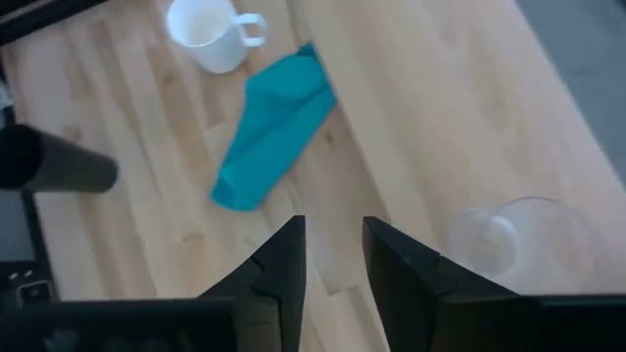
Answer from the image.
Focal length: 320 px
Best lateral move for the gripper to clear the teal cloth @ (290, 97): right.
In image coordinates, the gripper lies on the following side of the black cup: right.
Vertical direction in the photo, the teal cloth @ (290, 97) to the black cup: down.
